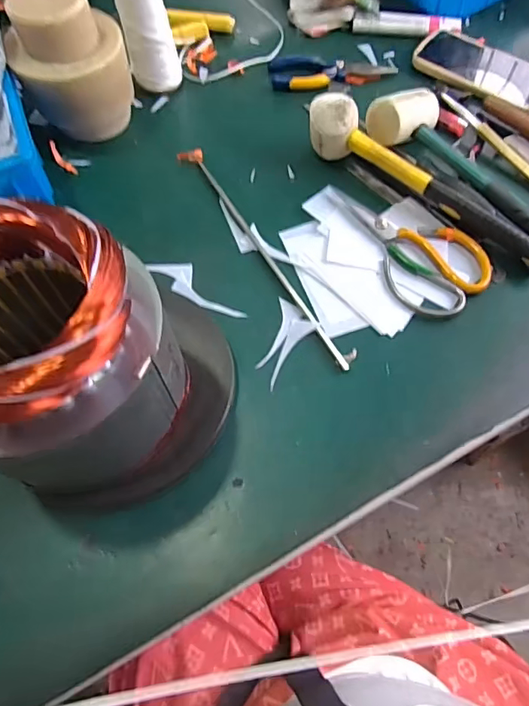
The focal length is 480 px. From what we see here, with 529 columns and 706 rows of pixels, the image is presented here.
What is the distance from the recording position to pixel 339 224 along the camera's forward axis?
491mm

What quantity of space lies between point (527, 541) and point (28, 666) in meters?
1.055

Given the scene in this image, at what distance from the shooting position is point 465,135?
0.548 meters

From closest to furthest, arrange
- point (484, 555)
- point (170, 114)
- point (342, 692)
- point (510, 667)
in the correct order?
1. point (342, 692)
2. point (510, 667)
3. point (170, 114)
4. point (484, 555)

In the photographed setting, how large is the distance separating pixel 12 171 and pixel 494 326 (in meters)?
0.464

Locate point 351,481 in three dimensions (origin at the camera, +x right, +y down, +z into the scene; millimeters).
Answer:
(73, 106, 389)

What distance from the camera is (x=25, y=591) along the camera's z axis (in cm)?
37.0

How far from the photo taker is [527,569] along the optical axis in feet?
3.332

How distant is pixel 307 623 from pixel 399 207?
0.440m

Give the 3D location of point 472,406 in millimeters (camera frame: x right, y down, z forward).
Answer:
(185, 48, 407)

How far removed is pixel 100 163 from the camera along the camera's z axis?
1.845 ft

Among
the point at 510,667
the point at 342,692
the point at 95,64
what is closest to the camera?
the point at 342,692

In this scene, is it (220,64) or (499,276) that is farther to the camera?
(220,64)

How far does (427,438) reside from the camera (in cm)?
39.7

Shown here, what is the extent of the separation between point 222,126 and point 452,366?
38.4 centimetres

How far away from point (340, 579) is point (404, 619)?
81mm

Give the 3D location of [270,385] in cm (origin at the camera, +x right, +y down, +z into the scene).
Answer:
(0.7, 3.0, 42.4)

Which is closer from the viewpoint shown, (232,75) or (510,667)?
(510,667)

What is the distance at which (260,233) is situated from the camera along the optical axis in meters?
0.498

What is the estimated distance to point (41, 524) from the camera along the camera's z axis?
38.7 cm

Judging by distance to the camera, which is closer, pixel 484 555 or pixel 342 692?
pixel 342 692

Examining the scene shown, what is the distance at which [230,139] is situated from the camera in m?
0.572

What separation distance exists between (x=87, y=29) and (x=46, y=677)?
552 mm
